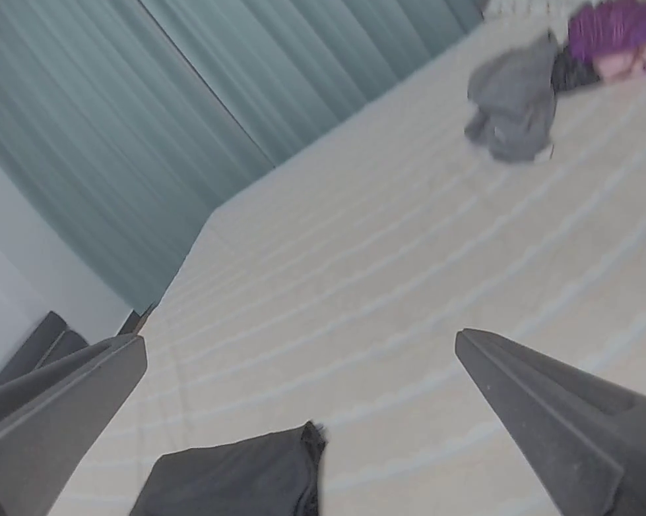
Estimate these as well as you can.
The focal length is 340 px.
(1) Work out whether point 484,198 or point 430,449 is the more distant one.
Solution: Comparing point 430,449 and point 484,198, the more distant object is point 484,198.
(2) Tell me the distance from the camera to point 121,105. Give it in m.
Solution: The distance between the lens and point 121,105 is 1.55 meters.
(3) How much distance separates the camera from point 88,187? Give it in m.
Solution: The depth at point 88,187 is 1.85 meters.
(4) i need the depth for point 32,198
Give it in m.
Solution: The camera is separated from point 32,198 by 1.91 meters.
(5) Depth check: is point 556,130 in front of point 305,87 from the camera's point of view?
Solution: yes
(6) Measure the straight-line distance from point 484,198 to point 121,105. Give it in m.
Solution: Measured in 3D, the distance from point 484,198 to point 121,105 is 1.86 meters.
